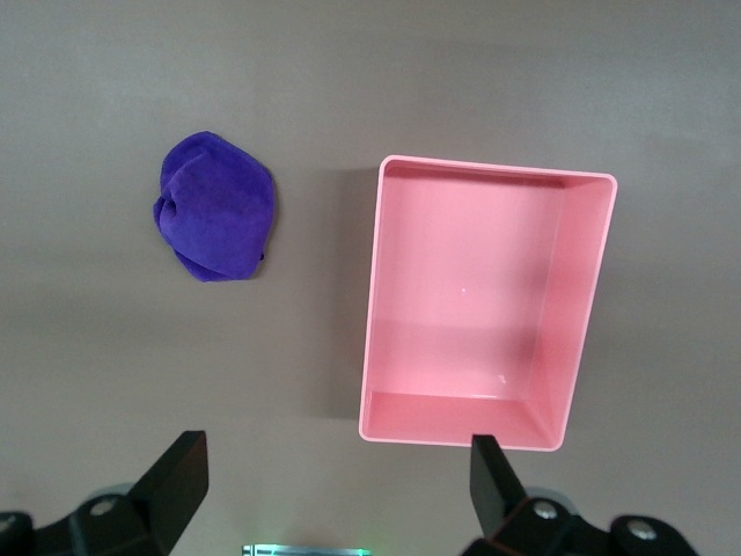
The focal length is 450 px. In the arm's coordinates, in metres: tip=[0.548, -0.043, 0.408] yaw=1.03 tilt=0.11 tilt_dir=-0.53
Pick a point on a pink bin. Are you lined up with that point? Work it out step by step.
Pink bin: pixel (488, 249)
Going straight down, the gripper lands at: (360, 252)
Offset right in the image ≈ 0.161 m
Offset up in the image ≈ 0.001 m
Image right, in the arm's axes = (cos(yaw), sin(yaw)) = (cos(1.03), sin(1.03)) = (0.515, 0.857)
Image up, in the arm's axes = (-sin(yaw), cos(yaw)) = (-0.857, 0.515)
Move = offset right · image right + offset up · image up = 0.161 · (0.515, 0.857) + 0.001 · (-0.857, 0.515) = (0.082, 0.138) m
Goal = tip + move = (0.548, -0.043) + (0.082, 0.138) = (0.630, 0.095) m
Distance to move = √(0.082² + 0.138²) = 0.161 m
Lined up (within 0.02 m)? 0.161 ≥ 0.02, so no
